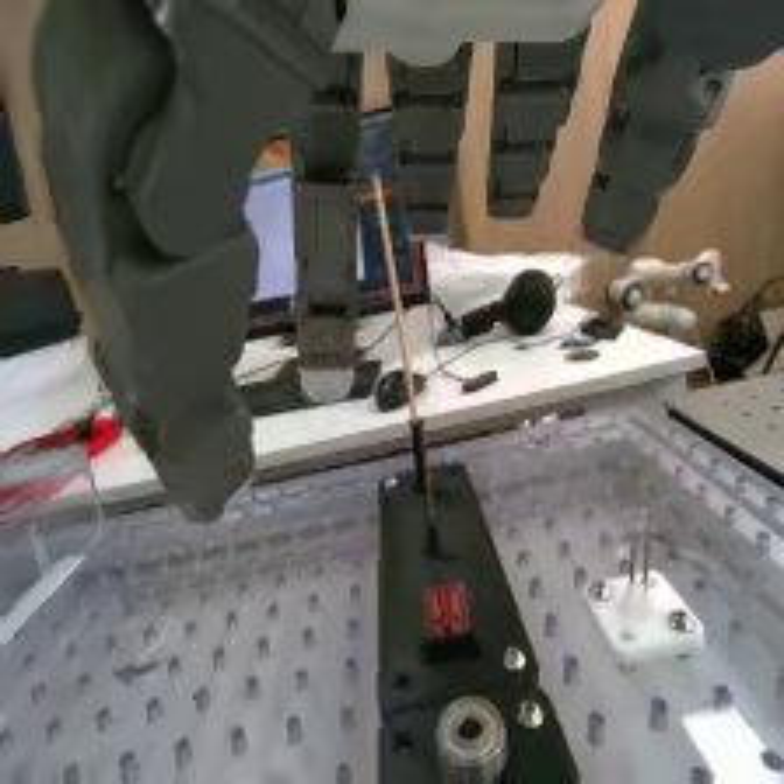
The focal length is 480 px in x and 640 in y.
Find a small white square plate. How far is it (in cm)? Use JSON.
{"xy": [642, 614], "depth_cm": 21.2}
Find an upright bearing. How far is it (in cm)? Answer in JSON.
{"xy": [470, 736], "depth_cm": 16.6}
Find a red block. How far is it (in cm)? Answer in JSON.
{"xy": [446, 610], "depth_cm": 21.6}
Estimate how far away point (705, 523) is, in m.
0.27
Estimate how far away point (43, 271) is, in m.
1.15
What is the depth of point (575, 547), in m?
0.27
